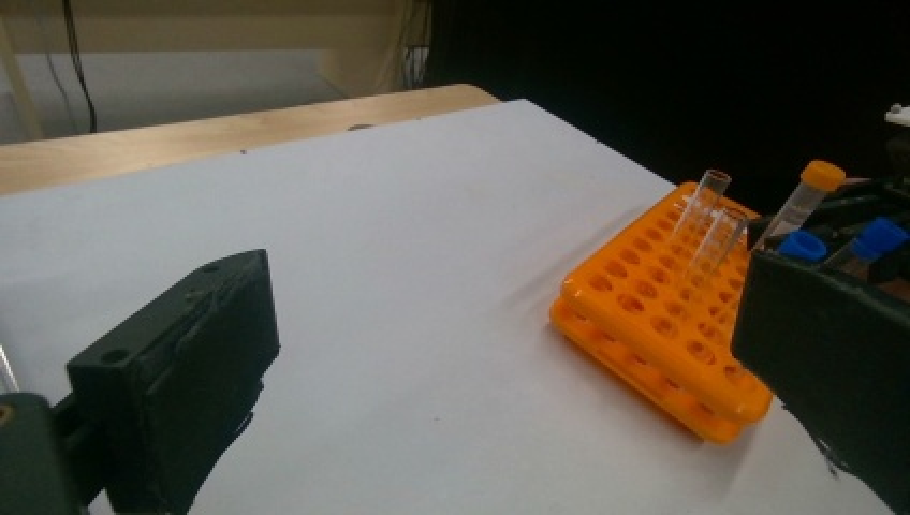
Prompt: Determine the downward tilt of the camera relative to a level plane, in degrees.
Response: 39

